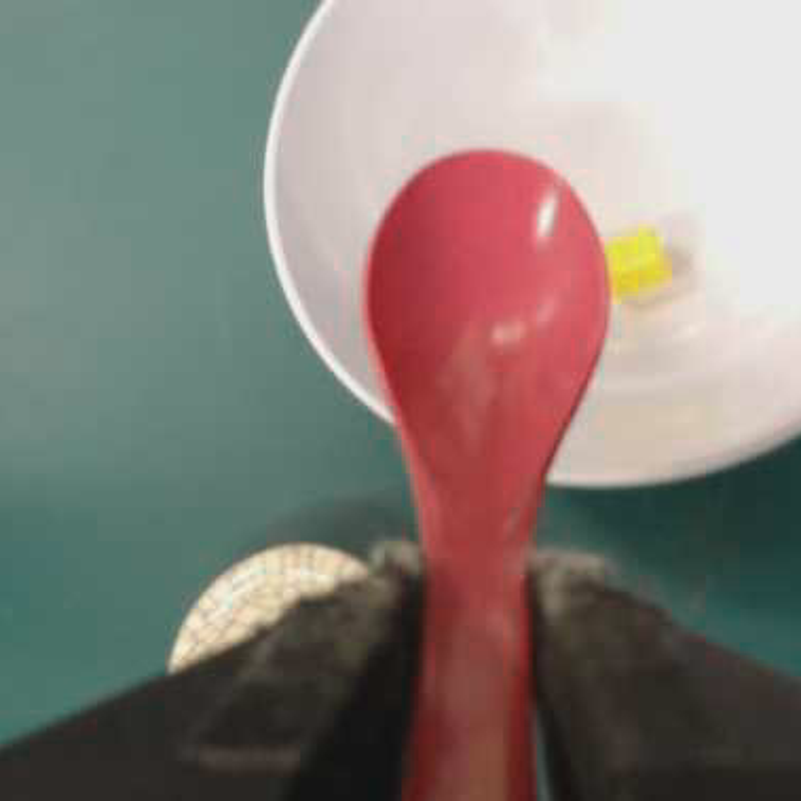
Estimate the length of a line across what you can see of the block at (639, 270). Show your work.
Physical span ≈ 1.5 cm
Endpoints: (629, 235), (646, 294)
Apparent span = √((646 - 629)² + (294 - 235)²) = 61 px
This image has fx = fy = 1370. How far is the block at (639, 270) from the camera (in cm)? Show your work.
Distance = focal length · physical span / apparent span = 1370 · 1.5 / 61 = 33.7 cm
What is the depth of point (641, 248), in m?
0.317
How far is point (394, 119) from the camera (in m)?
0.328
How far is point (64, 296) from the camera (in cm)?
37.8
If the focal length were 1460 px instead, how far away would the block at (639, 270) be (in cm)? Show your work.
Distance = focal length · physical span / apparent span = 1460 · 1.5 / 61 = 35.9 cm
